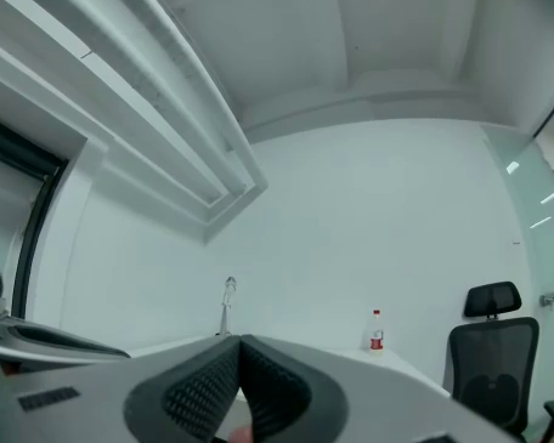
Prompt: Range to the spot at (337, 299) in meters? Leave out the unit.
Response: 1.01

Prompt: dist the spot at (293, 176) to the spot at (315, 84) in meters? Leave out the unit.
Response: 1.54

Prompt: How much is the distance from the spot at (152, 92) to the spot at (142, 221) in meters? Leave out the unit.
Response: 0.67

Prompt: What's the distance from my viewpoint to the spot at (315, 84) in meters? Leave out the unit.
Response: 2.06

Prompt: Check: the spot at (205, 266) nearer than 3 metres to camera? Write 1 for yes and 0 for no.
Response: 1

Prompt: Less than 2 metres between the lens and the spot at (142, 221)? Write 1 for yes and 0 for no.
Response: 1

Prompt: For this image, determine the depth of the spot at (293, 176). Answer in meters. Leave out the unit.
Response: 1.43

